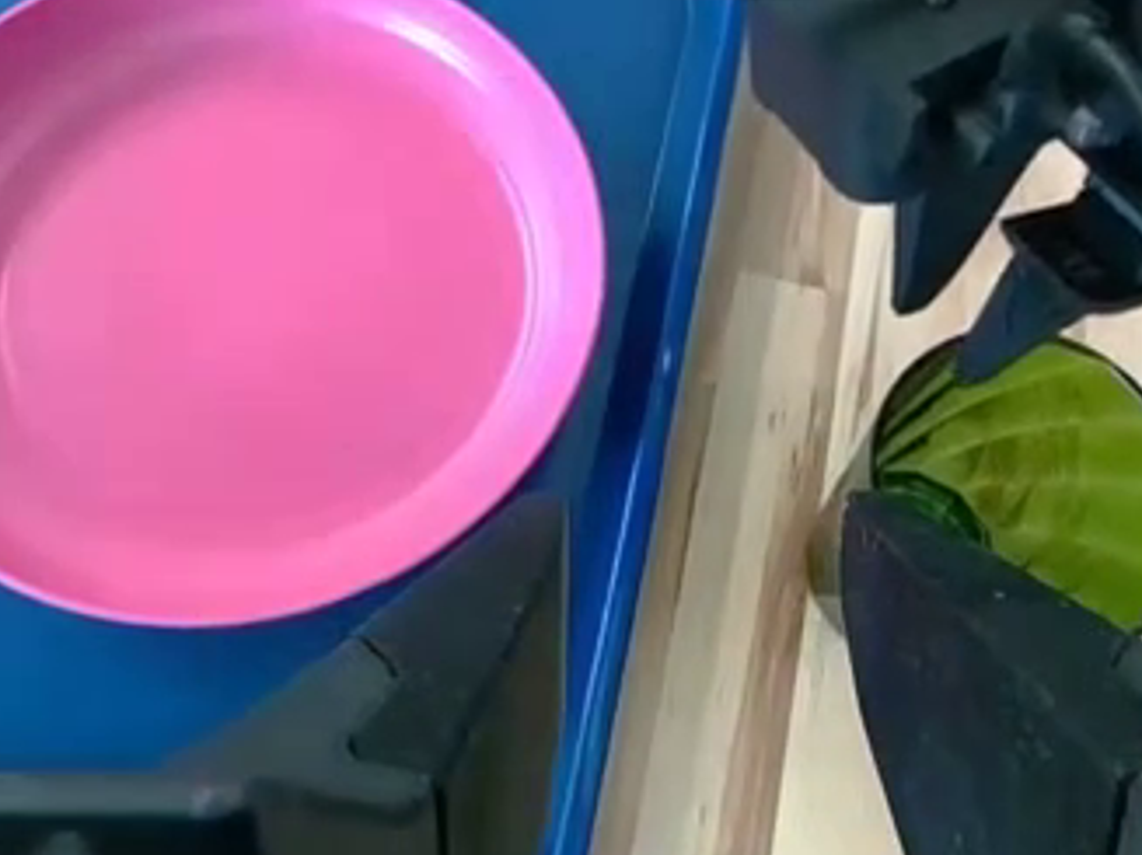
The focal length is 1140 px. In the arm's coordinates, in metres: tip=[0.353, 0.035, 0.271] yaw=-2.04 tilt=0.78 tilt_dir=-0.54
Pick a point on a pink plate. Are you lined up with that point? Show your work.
Pink plate: pixel (207, 270)
Where the gripper would land, going straight down: (589, 770)
Offset right in the image ≈ -0.140 m
Offset up in the image ≈ 0.168 m
Image right, in the arm's axes = (cos(yaw), sin(yaw)) = (cos(-2.04), sin(-2.04)) = (-0.452, -0.892)
Image up, in the arm's axes = (-sin(yaw), cos(yaw)) = (0.892, -0.452)
Move = offset right · image right + offset up · image up = -0.140 · (-0.452, -0.892) + 0.168 · (0.892, -0.452) = (0.213, 0.049) m
Target = tip + move = (0.353, 0.035) + (0.213, 0.049) = (0.566, 0.084) m
Distance to move = √(0.213² + 0.049²) = 0.219 m
Lined up (within 0.02 m)? 0.219 ≥ 0.02, so no
